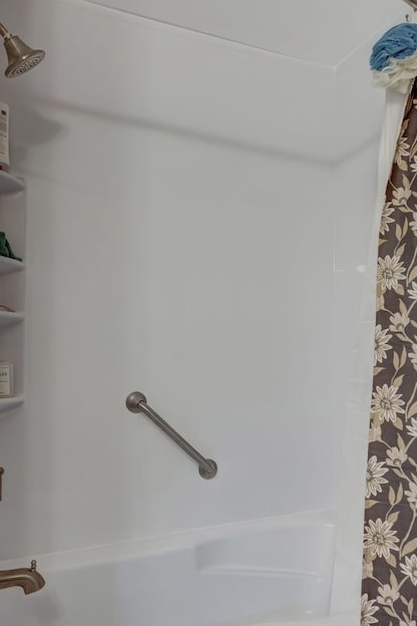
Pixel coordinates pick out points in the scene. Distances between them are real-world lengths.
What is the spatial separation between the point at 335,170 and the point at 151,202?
0.86 meters

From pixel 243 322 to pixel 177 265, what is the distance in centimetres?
35

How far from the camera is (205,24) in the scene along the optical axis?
2043 mm

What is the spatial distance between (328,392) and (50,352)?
1.17m

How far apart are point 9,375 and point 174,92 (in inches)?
47.6

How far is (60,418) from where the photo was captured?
1.78 metres

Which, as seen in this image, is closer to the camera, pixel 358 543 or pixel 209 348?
pixel 358 543

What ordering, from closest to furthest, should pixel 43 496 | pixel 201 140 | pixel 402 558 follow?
pixel 402 558 → pixel 43 496 → pixel 201 140

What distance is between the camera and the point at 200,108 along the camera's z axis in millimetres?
2082

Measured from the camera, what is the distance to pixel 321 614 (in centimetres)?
186

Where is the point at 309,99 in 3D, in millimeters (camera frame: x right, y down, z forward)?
(427, -897, 2287)

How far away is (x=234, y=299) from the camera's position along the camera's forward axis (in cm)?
208

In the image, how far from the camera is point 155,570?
5.76ft

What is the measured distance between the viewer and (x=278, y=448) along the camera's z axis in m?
2.12

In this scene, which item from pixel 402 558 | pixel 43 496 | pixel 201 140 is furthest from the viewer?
pixel 201 140

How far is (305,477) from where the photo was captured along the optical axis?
2.16m

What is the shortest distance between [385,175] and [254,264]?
69 centimetres

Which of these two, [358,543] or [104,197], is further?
[104,197]

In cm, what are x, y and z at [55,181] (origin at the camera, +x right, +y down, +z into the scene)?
(-52, -45, 183)

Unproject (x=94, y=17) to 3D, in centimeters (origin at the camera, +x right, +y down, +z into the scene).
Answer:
(-40, -104, 193)

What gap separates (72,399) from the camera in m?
1.80

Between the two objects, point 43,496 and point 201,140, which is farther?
point 201,140

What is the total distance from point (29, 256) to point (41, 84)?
23.3 inches
